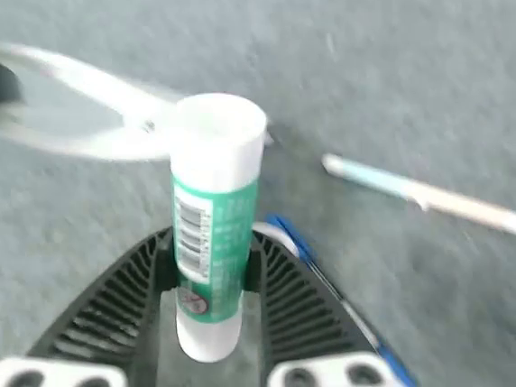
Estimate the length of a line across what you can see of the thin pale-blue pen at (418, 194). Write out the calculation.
Real size ~ 1.6 cm
Edges: (416, 203), (422, 182)
Size in the image = sqrt((422 - 416)**2 + (203 - 182)**2) = 22 px
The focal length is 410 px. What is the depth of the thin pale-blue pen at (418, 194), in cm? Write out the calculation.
Depth = focal length * real size / size in the image = 410 * 1.6 / 22 = 29.8 cm
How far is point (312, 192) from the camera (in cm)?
31.5
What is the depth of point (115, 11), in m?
0.468
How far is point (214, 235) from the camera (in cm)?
10.4
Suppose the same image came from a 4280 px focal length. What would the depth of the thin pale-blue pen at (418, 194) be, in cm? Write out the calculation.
Depth = focal length * real size / size in the image = 4280 * 1.6 / 22 = 311.3 cm
